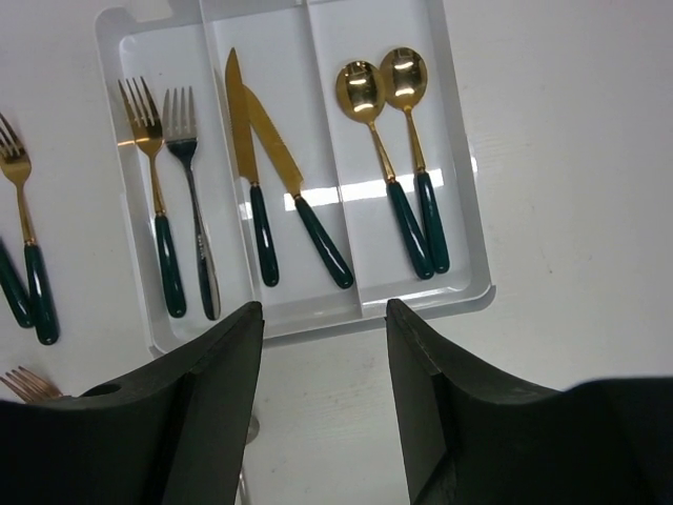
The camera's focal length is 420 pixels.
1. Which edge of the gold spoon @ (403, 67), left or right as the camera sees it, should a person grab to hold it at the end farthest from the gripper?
right
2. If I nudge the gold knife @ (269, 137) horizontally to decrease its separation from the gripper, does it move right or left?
right
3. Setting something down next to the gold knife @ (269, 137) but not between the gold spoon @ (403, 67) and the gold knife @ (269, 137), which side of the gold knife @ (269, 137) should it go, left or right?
left
